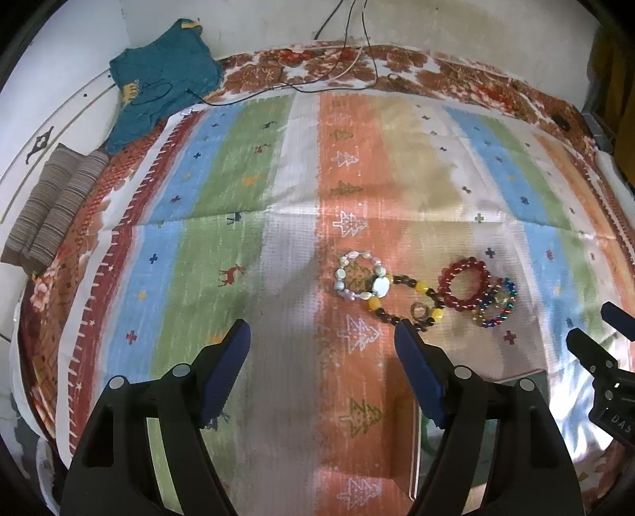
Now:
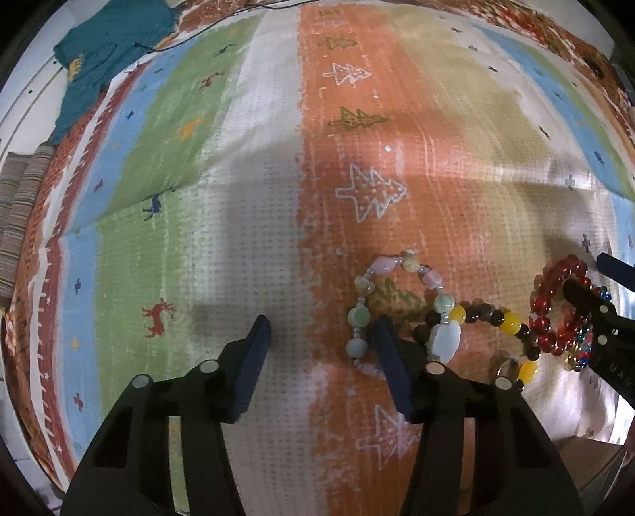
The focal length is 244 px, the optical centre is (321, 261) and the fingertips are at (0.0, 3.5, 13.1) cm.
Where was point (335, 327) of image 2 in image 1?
[329, 277]
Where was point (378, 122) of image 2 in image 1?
[357, 190]
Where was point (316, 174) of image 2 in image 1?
[324, 214]
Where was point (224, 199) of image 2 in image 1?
[279, 219]
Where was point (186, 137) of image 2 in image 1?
[249, 185]
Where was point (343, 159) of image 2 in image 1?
[338, 208]
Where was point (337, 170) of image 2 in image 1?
[334, 213]
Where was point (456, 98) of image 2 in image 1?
[406, 173]
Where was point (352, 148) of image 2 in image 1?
[342, 203]
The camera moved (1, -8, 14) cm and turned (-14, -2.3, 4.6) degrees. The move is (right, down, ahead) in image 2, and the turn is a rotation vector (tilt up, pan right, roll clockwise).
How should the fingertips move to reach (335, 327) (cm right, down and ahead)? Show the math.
In image 1: (329, 277)
Lens distortion: small
Corrected for the turn = (329, 277) rotated by (14, 2.3, -4.6) degrees = (338, 216)
Disparity in y = 216 - 327 = -111 px
Pixels from centre = 216 - 261 = -45 px
Depth = (focal length × move down - pixels from centre × move ahead) / disparity = (244 × (-8) - (-45) × 14) / (-111) = (-1952 - (-630)) / (-111) = -1322 / (-111) = 11.9 cm
Right of the camera = (x - centre x) × depth / focal length = (335 - 321) × 11.9 / 244 = 0.7 cm
Down from the camera = (y - centre y) × depth / focal length = (327 - 261) × 11.9 / 244 = 3.2 cm
From the fingertips = (right, down, depth) - fingertips = (0.7, 3.2, 11.9) - (0.0, 3.5, 13.1) = (0.7, -0.3, -1.2) cm
Would the fingertips close on that exact spot? yes
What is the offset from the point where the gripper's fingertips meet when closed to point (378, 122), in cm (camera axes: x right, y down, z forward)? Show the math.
In image 1: (357, 190)
Lens distortion: too large to triangulate
Estimated depth ≈ 15.0 cm
Right of the camera ≈ 4.0 cm
Down from the camera ≈ -9.9 cm
From the fingertips = (right, down, depth) - fingertips = (4.0, -9.9, 15.0) - (0.0, 3.5, 13.1) = (4.0, -13.4, 1.9) cm
Would the fingertips close on that exact spot? no
